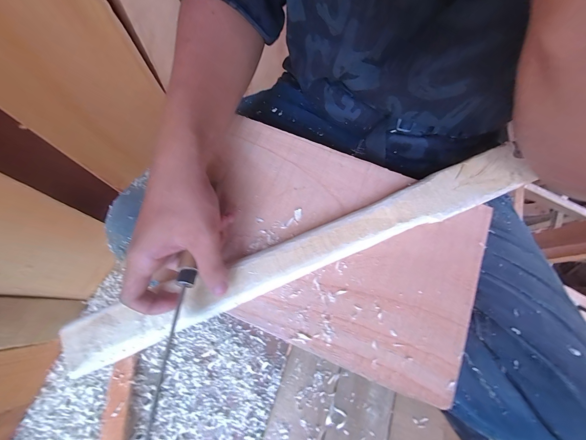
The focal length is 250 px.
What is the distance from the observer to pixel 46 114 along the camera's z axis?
0.871 feet

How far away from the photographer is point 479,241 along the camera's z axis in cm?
26.0

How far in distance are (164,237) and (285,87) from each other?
0.300 m

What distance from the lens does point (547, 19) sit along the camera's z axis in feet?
0.266

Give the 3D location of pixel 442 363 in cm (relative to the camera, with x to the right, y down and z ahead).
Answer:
(13.4, 12.8, 22.7)

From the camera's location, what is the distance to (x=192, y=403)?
15.27 inches

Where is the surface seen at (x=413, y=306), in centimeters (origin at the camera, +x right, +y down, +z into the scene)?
(11.5, 8.2, 24.2)

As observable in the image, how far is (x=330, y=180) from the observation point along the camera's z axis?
28.2 centimetres

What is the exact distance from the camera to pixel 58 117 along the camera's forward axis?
277 millimetres

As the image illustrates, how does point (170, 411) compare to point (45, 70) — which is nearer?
point (45, 70)

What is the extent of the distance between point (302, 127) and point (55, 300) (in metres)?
0.424

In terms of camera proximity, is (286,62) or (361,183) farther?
(286,62)

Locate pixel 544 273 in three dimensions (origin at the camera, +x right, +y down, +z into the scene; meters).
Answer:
(0.269, 0.057, 0.272)

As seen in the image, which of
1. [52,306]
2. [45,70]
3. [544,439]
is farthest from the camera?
[52,306]

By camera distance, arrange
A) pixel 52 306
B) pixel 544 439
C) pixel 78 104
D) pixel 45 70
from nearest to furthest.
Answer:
pixel 544 439 → pixel 45 70 → pixel 78 104 → pixel 52 306

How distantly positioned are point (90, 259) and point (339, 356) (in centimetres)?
38.8

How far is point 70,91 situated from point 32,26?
59 mm

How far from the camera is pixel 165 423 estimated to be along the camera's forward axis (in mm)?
376

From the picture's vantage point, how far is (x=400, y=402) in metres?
0.405

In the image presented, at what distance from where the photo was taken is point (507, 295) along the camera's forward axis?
0.254 meters

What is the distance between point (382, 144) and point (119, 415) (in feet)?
1.638

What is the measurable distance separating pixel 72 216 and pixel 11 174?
0.083 meters
